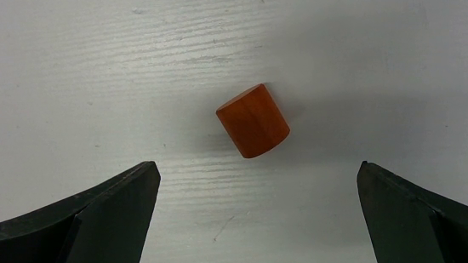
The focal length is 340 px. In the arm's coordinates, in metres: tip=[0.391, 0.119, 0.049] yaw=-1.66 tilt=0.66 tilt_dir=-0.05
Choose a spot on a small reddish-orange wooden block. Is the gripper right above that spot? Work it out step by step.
Small reddish-orange wooden block: pixel (253, 122)
Where the gripper would land: (257, 156)
Error right in the picture ≈ -0.002 m
Error up in the picture ≈ 0.018 m
Picture right, in the arm's axes = (cos(yaw), sin(yaw)) = (cos(-1.66), sin(-1.66)) = (-0.089, -0.996)
Picture up, in the arm's axes = (-sin(yaw), cos(yaw)) = (0.996, -0.089)
Move = error right * picture right + error up * picture up = -0.002 * (-0.089, -0.996) + 0.018 * (0.996, -0.089) = (0.018, 0.000) m
Target = tip + move = (0.391, 0.119) + (0.018, 0.000) = (0.409, 0.119) m
Distance to move = sqrt(0.018^2 + 0.000^2) = 0.018 m
Lined up (within 0.02 m)? 0.018 < 0.02, so yes
